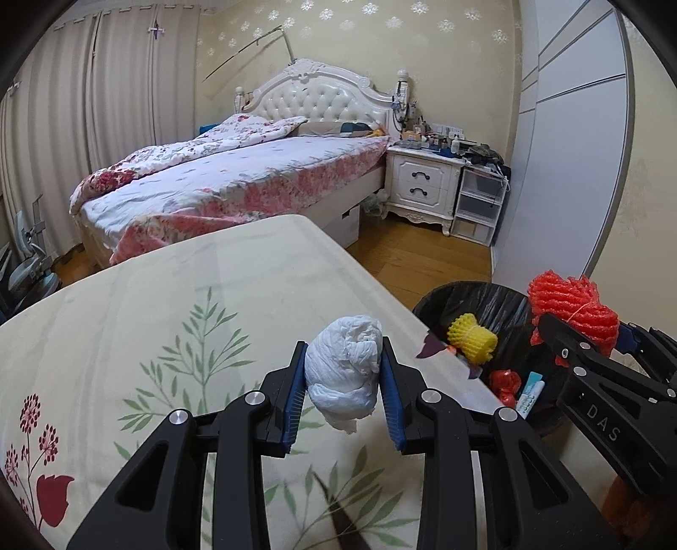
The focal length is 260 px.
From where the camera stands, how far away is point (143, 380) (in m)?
0.16

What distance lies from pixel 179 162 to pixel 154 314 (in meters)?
1.28

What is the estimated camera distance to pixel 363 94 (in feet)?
5.68

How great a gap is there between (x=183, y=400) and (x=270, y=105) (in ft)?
9.13

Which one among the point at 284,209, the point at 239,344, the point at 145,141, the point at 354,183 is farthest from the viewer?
the point at 145,141

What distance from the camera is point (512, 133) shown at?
1.41 meters

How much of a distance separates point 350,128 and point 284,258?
1704mm

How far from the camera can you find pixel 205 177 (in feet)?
2.39

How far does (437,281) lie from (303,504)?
1351mm

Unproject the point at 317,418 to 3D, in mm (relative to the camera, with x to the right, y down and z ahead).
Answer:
(-16, 88, 153)

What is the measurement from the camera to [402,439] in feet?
0.20

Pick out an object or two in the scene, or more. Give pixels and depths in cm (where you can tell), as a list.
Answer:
- crumpled white tissue wad [345,370]: 9.3 cm
- white nightstand [422,187]: 164.6 cm
- floral cover [237,177]: 71.5 cm
- red net [571,309]
- yellow foam net [472,339]
- cream leaf-print table cover [169,304]: 23.4 cm

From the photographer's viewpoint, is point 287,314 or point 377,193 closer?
point 287,314

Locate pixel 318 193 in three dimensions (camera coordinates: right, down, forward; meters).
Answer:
(-0.102, -0.394, 1.077)

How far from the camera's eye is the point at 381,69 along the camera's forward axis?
1590mm

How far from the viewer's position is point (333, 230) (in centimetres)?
134.9

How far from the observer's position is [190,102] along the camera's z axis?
2.13 m

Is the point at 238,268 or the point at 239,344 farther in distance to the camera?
the point at 238,268
